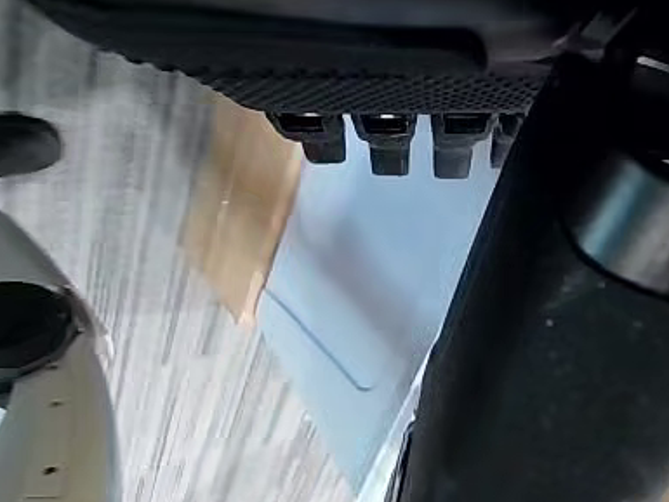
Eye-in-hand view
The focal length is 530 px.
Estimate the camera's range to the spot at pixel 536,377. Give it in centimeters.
Roughly 6.0 centimeters.
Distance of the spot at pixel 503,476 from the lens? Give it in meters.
Somewhere near 0.070 meters.
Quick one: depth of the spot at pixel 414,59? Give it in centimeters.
Approximately 5.9 centimeters.
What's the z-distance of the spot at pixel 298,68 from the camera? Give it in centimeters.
6.7 centimeters, roughly.
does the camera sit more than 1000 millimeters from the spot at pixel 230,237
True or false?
False
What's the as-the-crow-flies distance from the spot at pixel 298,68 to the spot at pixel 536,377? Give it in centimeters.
About 4.8 centimeters apart.
